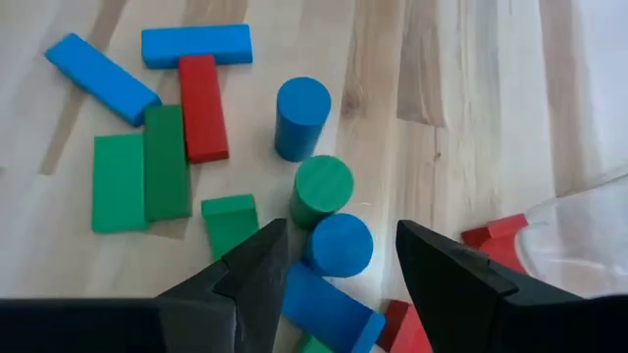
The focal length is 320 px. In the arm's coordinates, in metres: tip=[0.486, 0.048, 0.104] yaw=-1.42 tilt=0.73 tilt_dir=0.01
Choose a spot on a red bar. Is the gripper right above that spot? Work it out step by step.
Red bar: pixel (203, 118)
Where the gripper would land: (333, 249)
Gap right in the image ≈ -0.080 m
Gap up in the image ≈ 0.089 m
Image right, in the arm's axes = (cos(yaw), sin(yaw)) = (cos(-1.42), sin(-1.42)) = (0.150, -0.989)
Image up, in the arm's axes = (-sin(yaw), cos(yaw)) = (0.989, 0.150)
Move = gap right × image right + gap up × image up = -0.080 × (0.150, -0.989) + 0.089 × (0.989, 0.150) = (0.076, 0.092) m
Goal = tip + move = (0.486, 0.048) + (0.076, 0.092) = (0.562, 0.140) m
Distance to move = √(0.076² + 0.092²) = 0.119 m
Lined up (within 0.02 m)? 0.119 ≥ 0.02, so no
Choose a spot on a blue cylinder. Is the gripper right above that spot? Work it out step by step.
Blue cylinder: pixel (304, 98)
Where the gripper would land: (333, 249)
Gap right in the image ≈ -0.016 m
Gap up in the image ≈ 0.079 m
Image right, in the arm's axes = (cos(yaw), sin(yaw)) = (cos(-1.42), sin(-1.42)) = (0.150, -0.989)
Image up, in the arm's axes = (-sin(yaw), cos(yaw)) = (0.989, 0.150)
Move = gap right × image right + gap up × image up = -0.016 × (0.150, -0.989) + 0.079 × (0.989, 0.150) = (0.076, 0.028) m
Goal = tip + move = (0.486, 0.048) + (0.076, 0.028) = (0.562, 0.076) m
Distance to move = √(0.076² + 0.028²) = 0.081 m
Lined up (within 0.02 m)? 0.081 ≥ 0.02, so no
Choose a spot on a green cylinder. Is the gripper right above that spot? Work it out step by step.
Green cylinder: pixel (324, 180)
Where the gripper would land: (333, 249)
Gap right in the image ≈ -0.005 m
Gap up in the image ≈ 0.034 m
Image right, in the arm's axes = (cos(yaw), sin(yaw)) = (cos(-1.42), sin(-1.42)) = (0.150, -0.989)
Image up, in the arm's axes = (-sin(yaw), cos(yaw)) = (0.989, 0.150)
Move = gap right × image right + gap up × image up = -0.005 × (0.150, -0.989) + 0.034 × (0.989, 0.150) = (0.033, 0.010) m
Goal = tip + move = (0.486, 0.048) + (0.033, 0.010) = (0.519, 0.058) m
Distance to move = √(0.033² + 0.010²) = 0.034 m
Lined up (within 0.02 m)? 0.034 ≥ 0.02, so no
